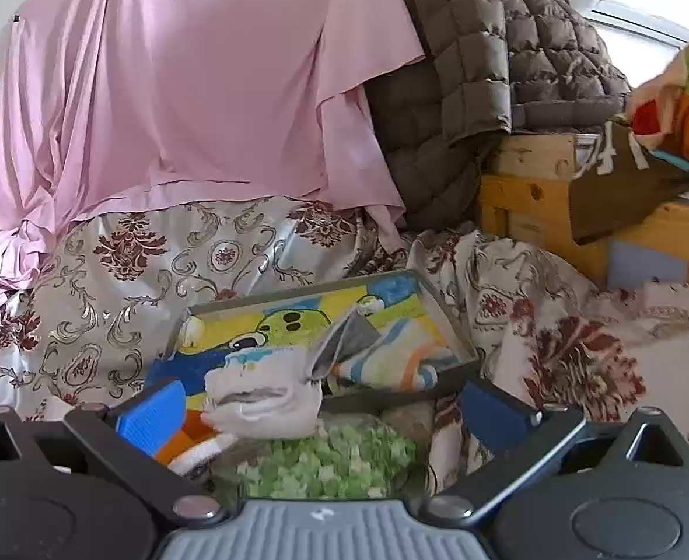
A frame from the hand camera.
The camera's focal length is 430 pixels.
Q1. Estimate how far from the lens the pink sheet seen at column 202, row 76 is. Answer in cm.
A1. roughly 99.0 cm

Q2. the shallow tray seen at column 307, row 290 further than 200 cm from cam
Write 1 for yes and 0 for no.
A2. 0

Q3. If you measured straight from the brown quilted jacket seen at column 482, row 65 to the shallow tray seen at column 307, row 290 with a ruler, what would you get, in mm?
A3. roughly 462 mm

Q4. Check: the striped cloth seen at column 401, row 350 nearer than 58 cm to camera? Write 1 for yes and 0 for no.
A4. 1

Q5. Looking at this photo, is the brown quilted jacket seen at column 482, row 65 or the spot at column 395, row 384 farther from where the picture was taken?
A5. the brown quilted jacket seen at column 482, row 65

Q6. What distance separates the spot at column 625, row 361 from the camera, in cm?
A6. roughly 28.2 cm

